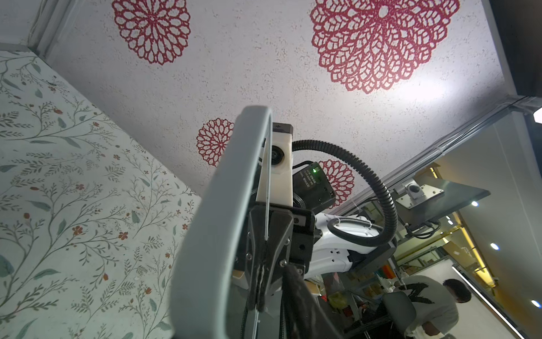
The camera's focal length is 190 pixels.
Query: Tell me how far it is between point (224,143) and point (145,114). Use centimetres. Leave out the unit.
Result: 27.0
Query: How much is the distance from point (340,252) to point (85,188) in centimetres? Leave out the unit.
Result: 56.7
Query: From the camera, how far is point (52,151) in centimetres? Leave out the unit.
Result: 39.0
